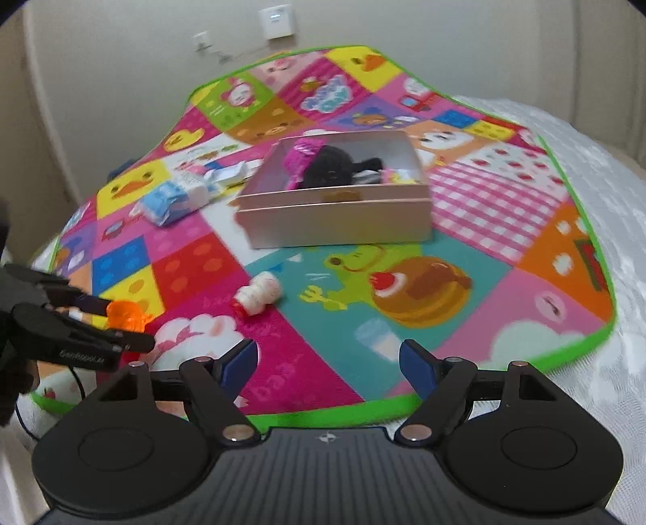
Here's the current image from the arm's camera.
Prompt: Give the depth of the surface at (296, 60) relative to the camera.
Response: 74.5 centimetres

Prompt: What distance separates the surface at (200, 311) from the camera?
Response: 26.9 centimetres

Prompt: Of the two, the surface at (401, 510) and the surface at (160, 58), which is closest to the camera?
Response: the surface at (401, 510)

